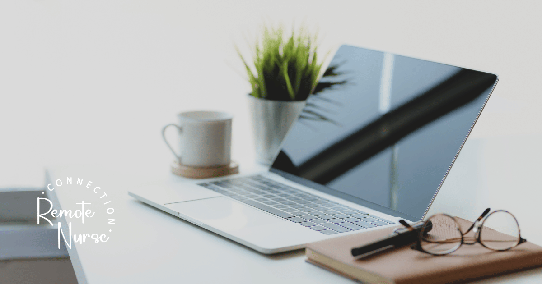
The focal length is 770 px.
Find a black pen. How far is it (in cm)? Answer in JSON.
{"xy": [393, 239], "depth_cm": 78.8}
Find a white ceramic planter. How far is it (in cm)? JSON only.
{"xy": [271, 124], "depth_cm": 116.5}
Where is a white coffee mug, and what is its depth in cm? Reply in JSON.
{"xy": [203, 138], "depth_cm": 108.7}
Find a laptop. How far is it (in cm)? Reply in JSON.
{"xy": [345, 156], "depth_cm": 103.2}
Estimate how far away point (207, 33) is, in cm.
134.2
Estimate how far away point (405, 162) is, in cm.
96.7
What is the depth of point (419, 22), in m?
1.552
